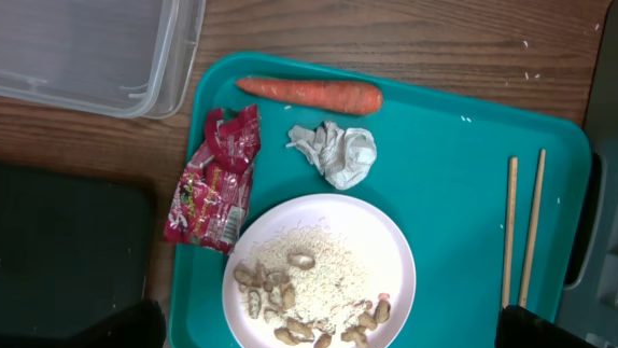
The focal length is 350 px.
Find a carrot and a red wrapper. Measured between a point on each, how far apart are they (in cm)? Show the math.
Carrot: at (350, 97), depth ≈ 30.6 cm
Red wrapper: at (207, 216), depth ≈ 30.2 cm
Gap across the image ≈ 16.1 cm
Depth gap = 30.6 − 30.2 = 0.4 cm
Straight-line distance = √(gap across the image² + depth gap²) = √(16.1² + 0.4²) = 16.1 cm
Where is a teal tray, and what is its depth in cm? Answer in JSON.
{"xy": [434, 183], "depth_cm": 36.1}
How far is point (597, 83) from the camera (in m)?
0.378
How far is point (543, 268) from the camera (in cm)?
40.1
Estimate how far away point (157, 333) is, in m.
0.093
